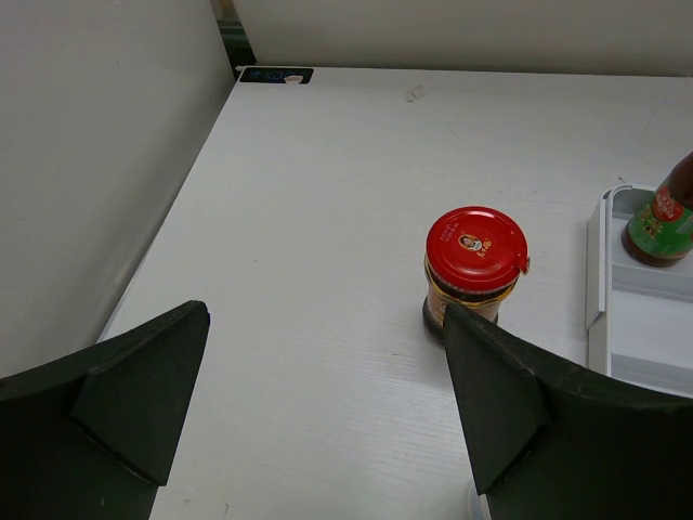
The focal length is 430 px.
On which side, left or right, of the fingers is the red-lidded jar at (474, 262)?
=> Right.
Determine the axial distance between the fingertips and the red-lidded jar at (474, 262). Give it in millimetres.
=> Approx. 96 mm.
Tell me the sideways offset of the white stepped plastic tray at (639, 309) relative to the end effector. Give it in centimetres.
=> Right: 27.0 cm.
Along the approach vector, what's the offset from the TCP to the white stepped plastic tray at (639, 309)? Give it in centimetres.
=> Approx. 12.5 cm.
